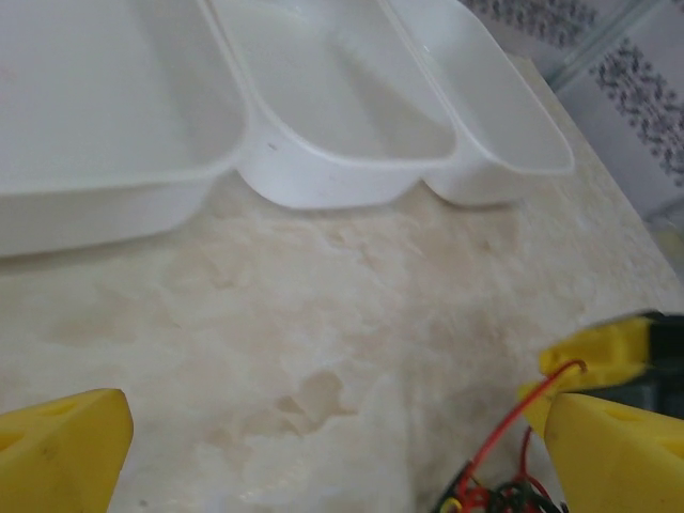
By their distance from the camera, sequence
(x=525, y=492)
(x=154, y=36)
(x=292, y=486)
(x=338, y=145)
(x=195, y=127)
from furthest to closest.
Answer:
(x=338, y=145)
(x=154, y=36)
(x=195, y=127)
(x=525, y=492)
(x=292, y=486)

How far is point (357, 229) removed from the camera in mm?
294

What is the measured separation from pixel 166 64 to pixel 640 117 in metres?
0.720

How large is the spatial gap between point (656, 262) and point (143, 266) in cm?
61.0

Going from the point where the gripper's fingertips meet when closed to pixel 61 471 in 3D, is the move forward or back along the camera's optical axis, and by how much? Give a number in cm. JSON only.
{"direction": "back", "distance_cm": 2.1}

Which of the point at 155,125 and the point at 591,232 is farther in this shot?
the point at 591,232

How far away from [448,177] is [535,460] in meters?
0.211

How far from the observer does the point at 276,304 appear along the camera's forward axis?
233 millimetres

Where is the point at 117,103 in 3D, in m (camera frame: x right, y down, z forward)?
(-0.126, -0.091, 0.241)

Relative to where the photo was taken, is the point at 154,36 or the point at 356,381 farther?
the point at 154,36

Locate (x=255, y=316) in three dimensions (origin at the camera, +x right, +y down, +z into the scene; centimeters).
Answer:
(-4.2, 3.0, 22.2)

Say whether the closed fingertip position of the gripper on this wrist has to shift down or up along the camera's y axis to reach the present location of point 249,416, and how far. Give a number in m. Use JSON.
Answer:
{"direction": "down", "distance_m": 0.039}

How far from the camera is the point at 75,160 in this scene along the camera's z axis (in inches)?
8.34

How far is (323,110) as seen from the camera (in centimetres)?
33.6

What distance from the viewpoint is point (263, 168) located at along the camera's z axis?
0.774 ft

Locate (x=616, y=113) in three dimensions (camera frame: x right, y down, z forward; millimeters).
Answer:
(465, -242, 687)

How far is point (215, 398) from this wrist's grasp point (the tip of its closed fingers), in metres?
0.117

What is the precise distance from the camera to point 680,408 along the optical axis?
0.167m

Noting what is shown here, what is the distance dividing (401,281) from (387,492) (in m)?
0.130

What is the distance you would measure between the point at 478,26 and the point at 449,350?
0.365 meters

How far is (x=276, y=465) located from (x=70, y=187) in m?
0.143

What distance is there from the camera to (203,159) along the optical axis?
0.238 m

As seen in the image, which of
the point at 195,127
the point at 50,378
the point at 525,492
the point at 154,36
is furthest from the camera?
the point at 154,36

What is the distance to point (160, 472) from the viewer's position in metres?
0.168

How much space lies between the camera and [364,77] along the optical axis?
36.1 cm

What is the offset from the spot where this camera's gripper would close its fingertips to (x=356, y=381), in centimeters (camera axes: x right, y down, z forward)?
(1.1, 3.3, 13.9)

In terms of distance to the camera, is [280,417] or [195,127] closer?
[280,417]
